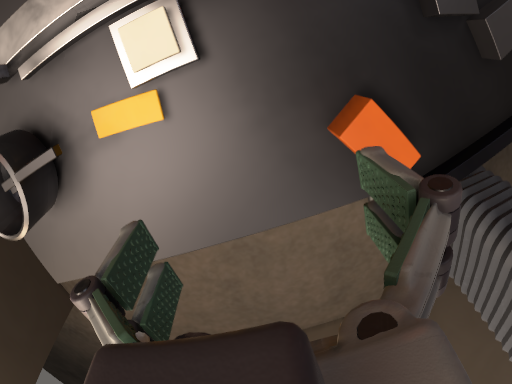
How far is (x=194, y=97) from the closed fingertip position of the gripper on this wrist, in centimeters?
22.9

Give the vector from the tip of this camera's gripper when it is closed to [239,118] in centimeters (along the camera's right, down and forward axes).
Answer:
(-2.2, -11.0, 18.4)

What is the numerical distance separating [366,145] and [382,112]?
0.144 feet

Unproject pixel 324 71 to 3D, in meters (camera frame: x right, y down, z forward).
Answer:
(0.085, -0.149, 0.297)

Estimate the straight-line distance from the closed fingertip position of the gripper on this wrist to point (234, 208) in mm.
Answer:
242

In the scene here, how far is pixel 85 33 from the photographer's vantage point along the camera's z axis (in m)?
0.244

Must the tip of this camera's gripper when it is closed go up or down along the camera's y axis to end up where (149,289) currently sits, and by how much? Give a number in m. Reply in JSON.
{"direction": "down", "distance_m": 0.032}

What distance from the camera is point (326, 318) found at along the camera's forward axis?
1728mm

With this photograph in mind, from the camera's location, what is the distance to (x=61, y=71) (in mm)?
269

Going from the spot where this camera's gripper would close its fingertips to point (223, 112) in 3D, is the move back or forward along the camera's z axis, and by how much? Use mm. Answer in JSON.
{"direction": "forward", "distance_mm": 180}

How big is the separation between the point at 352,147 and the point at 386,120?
0.177 feet

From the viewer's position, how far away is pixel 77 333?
1.791 meters

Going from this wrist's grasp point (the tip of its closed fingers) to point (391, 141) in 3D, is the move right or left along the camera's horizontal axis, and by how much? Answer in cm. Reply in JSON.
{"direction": "right", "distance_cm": 16.3}

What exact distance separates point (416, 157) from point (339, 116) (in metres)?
0.116

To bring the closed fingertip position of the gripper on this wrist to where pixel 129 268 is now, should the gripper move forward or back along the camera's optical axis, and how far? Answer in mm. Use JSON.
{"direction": "back", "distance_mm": 29}

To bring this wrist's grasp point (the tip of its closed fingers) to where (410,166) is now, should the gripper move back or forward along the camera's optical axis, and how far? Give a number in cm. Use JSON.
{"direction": "forward", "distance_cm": 16.9}

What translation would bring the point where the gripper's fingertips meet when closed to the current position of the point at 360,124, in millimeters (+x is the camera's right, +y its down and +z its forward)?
(118, -95, 144)

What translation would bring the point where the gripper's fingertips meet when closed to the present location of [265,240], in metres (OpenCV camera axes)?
(0.049, 0.238, 1.246)

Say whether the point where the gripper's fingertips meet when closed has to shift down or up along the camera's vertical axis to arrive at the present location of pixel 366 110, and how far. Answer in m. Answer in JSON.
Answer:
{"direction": "up", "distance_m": 0.111}

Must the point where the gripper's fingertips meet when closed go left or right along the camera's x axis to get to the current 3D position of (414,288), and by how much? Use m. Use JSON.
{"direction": "right", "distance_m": 0.036}
